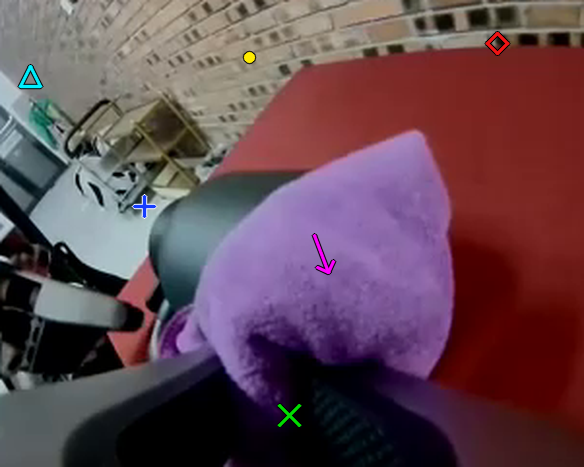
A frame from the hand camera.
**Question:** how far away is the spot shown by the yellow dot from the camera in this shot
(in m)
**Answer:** 0.906 m

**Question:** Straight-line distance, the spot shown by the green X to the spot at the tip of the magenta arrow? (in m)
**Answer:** 0.056 m

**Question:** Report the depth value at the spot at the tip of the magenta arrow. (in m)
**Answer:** 0.100 m

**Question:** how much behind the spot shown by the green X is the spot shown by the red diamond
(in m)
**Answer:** 0.384 m

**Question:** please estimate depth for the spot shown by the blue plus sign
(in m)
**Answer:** 2.216 m

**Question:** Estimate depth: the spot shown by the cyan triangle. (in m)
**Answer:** 2.755 m

